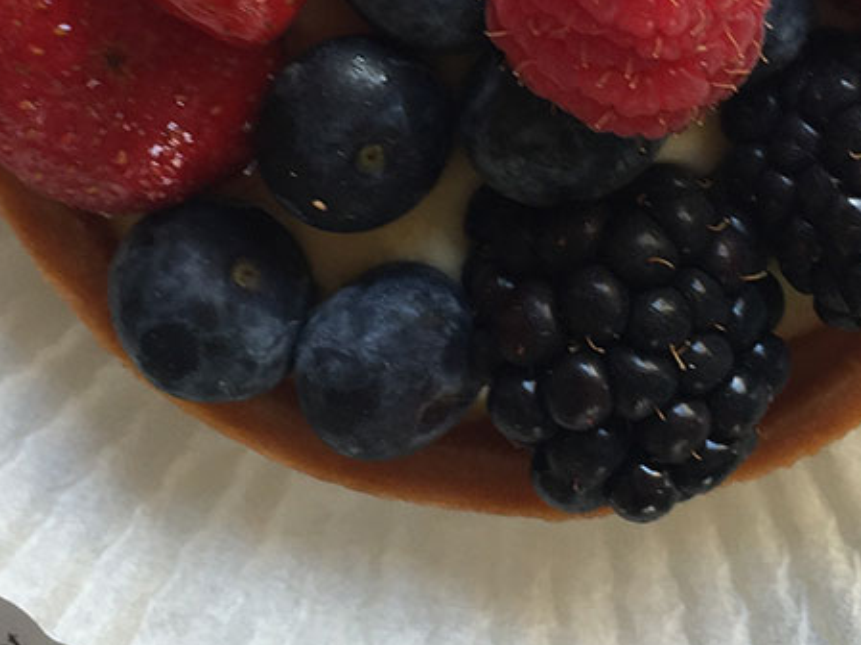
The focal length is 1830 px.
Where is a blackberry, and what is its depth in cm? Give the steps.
Position in the image: (626, 340)
Endpoints: (576, 206), (683, 498)
Size in pixels = √((683 - 576)² + (498 - 206)²) = 311 px
Real size ≈ 2.3 cm
Distance from the camera = focal length × real size / size in pixels = 1830 × 2.3 / 311 = 13.5 cm
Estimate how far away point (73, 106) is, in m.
0.14
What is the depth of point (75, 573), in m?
0.16
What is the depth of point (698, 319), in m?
0.14
